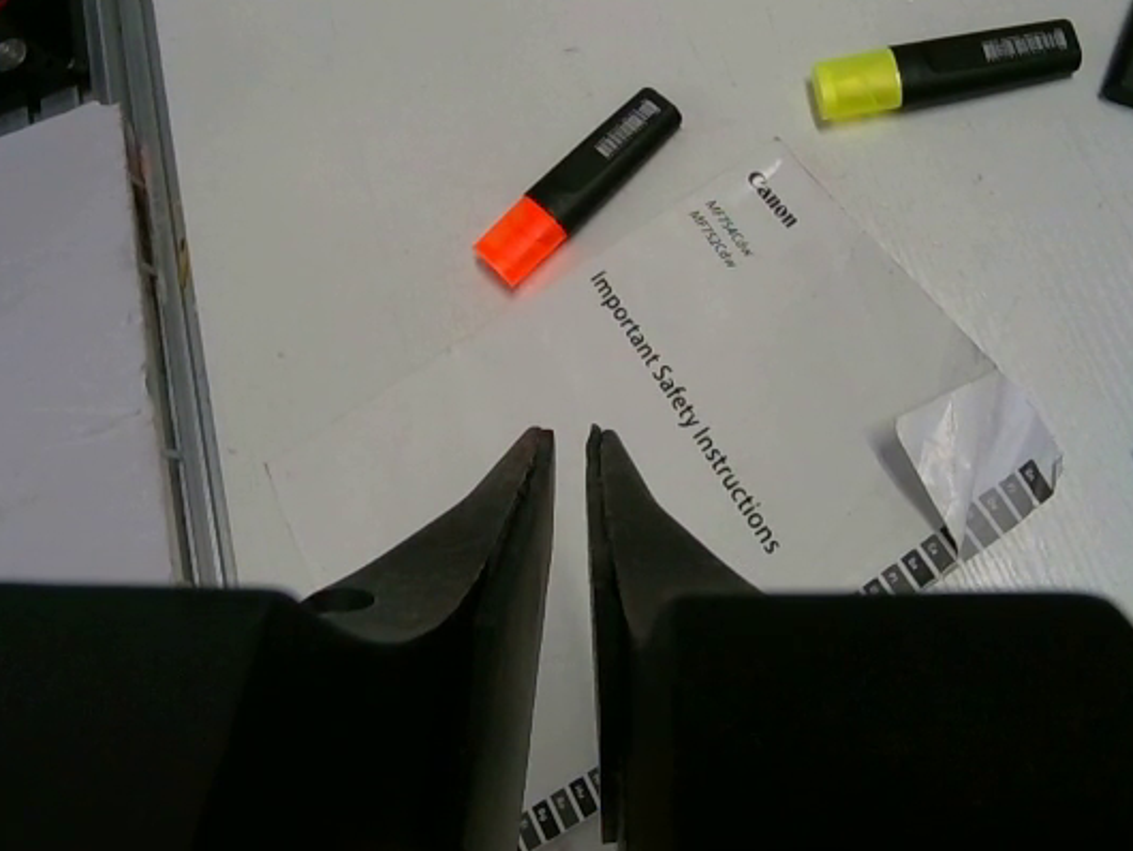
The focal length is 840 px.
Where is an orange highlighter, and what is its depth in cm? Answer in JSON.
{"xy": [578, 184], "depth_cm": 35.3}
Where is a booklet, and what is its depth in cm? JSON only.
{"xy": [792, 396], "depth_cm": 30.8}
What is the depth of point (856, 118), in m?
0.355
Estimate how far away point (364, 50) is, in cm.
41.1
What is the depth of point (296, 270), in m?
0.383
